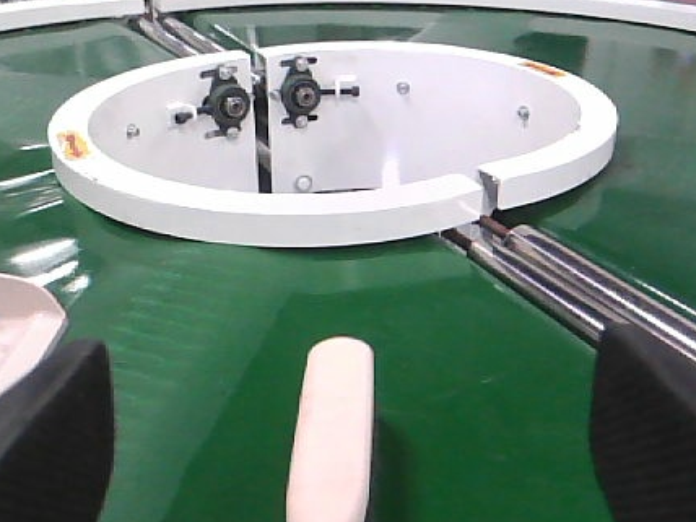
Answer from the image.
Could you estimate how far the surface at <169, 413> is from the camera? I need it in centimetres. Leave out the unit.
50.6

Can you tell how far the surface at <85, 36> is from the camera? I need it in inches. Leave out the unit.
54.3

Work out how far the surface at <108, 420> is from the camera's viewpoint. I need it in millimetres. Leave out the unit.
117

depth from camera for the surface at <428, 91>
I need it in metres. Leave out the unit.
1.164

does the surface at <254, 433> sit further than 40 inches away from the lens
no

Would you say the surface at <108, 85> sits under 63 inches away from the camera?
yes

